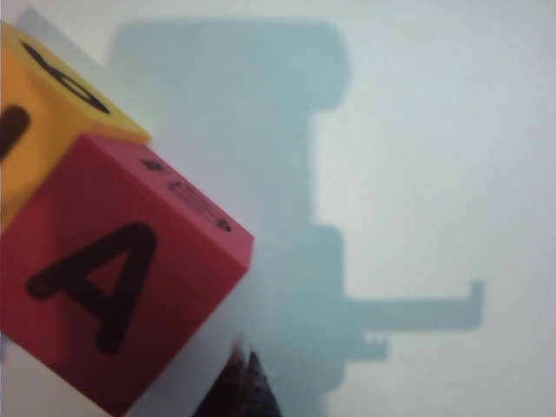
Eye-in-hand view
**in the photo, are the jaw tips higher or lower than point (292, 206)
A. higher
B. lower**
B.

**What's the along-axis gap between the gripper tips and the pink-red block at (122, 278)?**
9 mm

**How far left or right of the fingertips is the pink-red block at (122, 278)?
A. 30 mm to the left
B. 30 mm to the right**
A.

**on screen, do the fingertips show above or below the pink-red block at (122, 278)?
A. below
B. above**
A.

